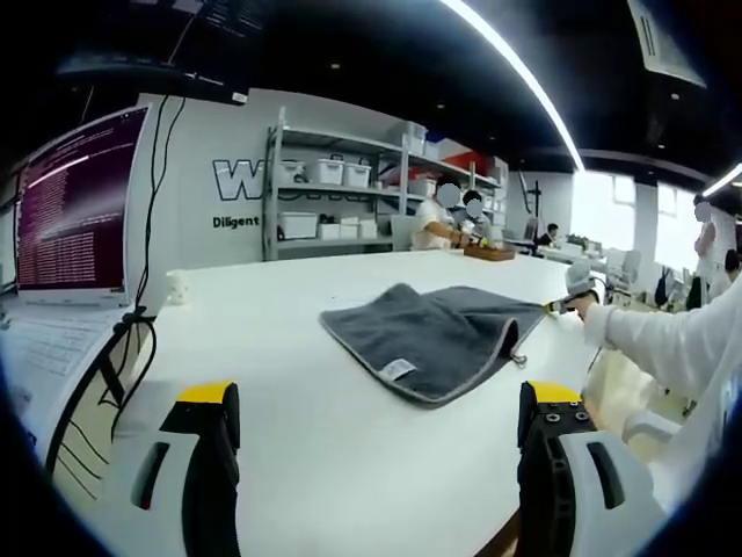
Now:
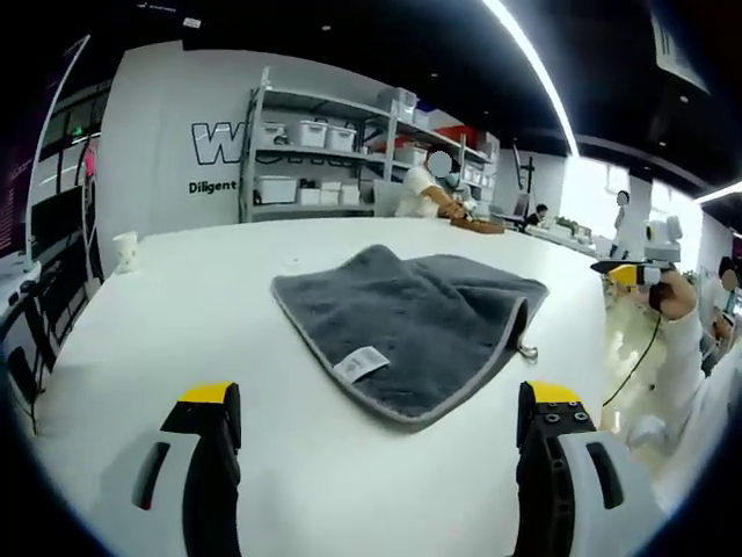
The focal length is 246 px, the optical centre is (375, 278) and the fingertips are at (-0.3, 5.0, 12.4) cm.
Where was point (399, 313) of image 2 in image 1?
[421, 336]
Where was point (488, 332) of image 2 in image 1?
[486, 345]
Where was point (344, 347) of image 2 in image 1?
[384, 359]
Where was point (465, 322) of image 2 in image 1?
[469, 339]
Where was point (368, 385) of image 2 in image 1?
[403, 382]
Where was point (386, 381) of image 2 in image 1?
[415, 379]
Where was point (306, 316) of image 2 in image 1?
[353, 340]
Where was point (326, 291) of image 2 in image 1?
[364, 322]
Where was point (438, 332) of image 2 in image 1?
[450, 347]
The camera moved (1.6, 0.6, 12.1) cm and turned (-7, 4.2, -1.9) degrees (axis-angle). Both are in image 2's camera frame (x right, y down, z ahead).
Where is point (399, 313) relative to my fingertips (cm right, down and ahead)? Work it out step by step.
In image 1: (421, 336)
Lens distortion: small
Without the rotation = (421, 336) rotated by (7, -4.2, 1.9) degrees = (400, 306)
Disparity in y = 306 - 313 = -7 px, too small to triangulate
Depth ~ 34.0 cm
Right of the camera ~ 3.4 cm
Down from the camera ~ 5.0 cm
Offset = (right, down, depth) - fingertips = (3.4, 5.0, 34.0) - (-0.3, 5.0, 12.4) = (3.7, 0.0, 21.6) cm
Between the fingers? no
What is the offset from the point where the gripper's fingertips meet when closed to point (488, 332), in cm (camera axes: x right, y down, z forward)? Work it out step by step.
In image 1: (486, 345)
Lens distortion: too large to triangulate
Depth ~ 27.2 cm
Right of the camera ~ 13.8 cm
Down from the camera ~ 6.6 cm
Offset = (right, down, depth) - fingertips = (13.8, 6.6, 27.2) - (-0.3, 5.0, 12.4) = (14.1, 1.6, 14.8) cm
Between the fingers? no
